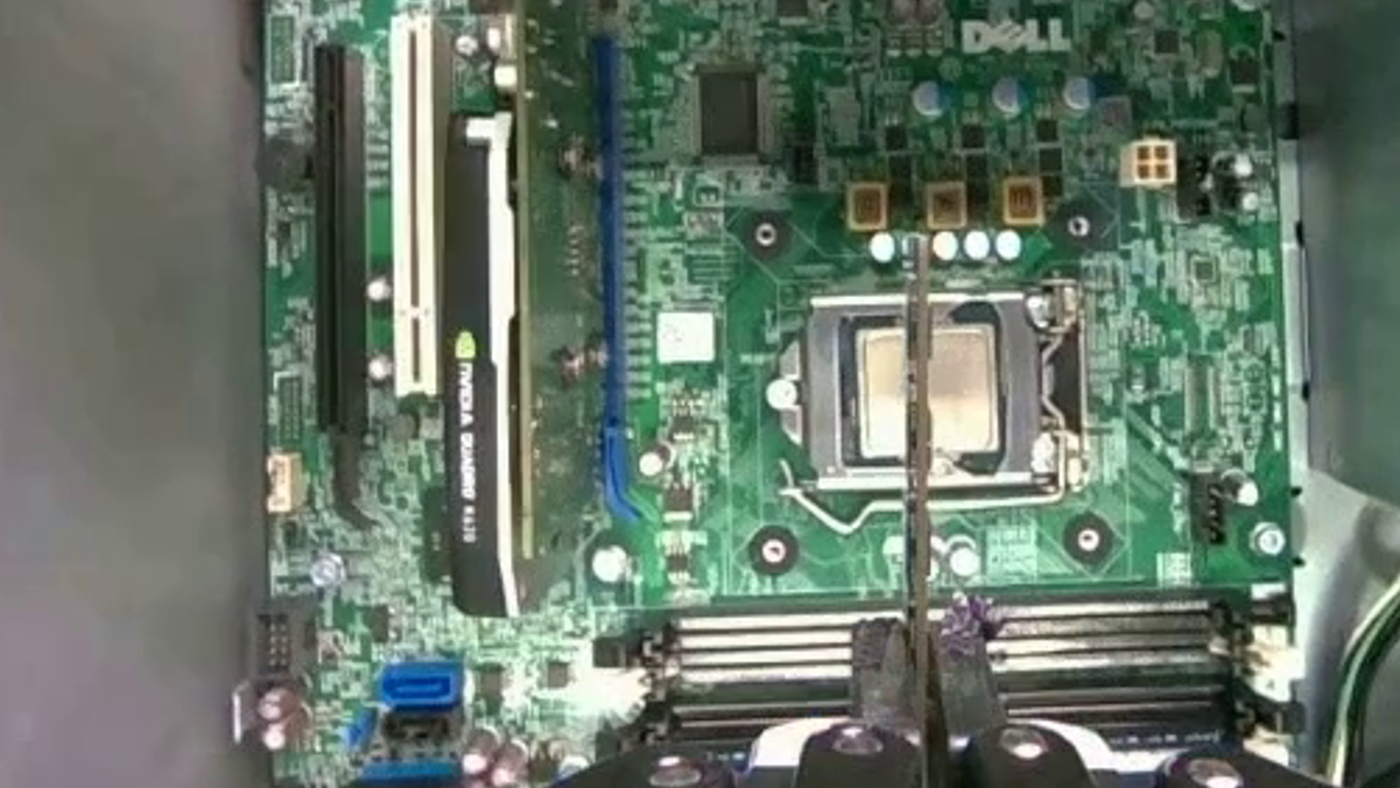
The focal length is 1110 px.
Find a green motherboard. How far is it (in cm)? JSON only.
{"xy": [588, 398], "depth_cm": 23.4}
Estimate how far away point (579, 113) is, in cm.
23.3
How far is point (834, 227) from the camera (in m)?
0.266
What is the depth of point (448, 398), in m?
0.194
